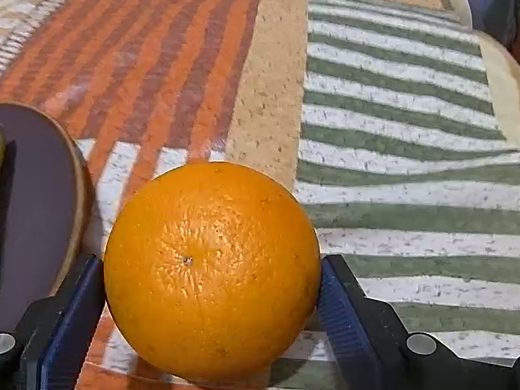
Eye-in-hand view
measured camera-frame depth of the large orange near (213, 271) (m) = 0.10
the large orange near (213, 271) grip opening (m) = 0.06
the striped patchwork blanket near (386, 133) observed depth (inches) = 8
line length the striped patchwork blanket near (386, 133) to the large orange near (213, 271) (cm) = 14
